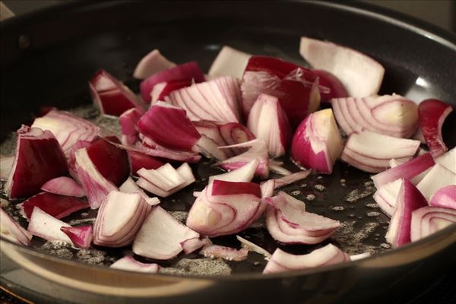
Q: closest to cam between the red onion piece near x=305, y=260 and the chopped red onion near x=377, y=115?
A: red onion piece
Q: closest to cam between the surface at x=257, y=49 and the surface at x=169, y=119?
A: surface at x=169, y=119
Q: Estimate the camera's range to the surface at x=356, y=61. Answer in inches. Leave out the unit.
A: 25.3
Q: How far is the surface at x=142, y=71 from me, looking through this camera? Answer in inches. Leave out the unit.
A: 26.3
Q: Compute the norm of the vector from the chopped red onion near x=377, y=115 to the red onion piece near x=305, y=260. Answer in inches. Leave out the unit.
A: 5.3
